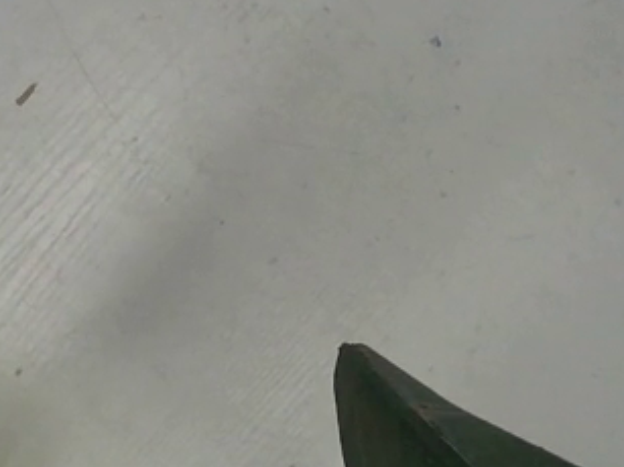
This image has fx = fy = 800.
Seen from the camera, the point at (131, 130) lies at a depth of 34.9 centimeters.
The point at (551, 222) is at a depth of 39.2 centimeters.
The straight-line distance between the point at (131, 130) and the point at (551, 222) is 19.8 centimeters.
